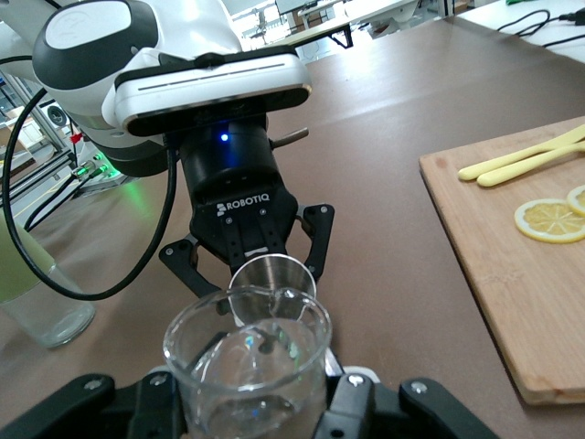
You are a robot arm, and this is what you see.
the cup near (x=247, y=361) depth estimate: 115 mm
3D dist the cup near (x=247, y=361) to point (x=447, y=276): 252 mm
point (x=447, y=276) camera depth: 316 mm
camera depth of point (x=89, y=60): 215 mm
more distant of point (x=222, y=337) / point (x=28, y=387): point (x=28, y=387)
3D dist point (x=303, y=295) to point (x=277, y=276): 74 mm
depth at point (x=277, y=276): 202 mm
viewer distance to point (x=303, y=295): 129 mm
